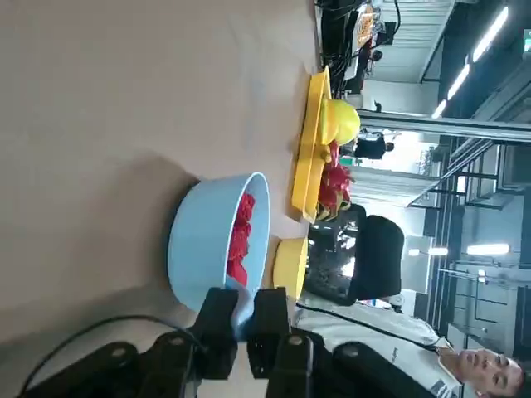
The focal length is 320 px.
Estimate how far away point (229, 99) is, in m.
0.290
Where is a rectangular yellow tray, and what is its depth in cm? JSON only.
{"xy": [310, 162], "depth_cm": 64.5}
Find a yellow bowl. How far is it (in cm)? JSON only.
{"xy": [292, 252], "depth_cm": 56.7}
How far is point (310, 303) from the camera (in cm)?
146.2
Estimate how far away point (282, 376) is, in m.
0.085
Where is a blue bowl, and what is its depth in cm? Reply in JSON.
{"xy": [202, 230], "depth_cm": 19.7}
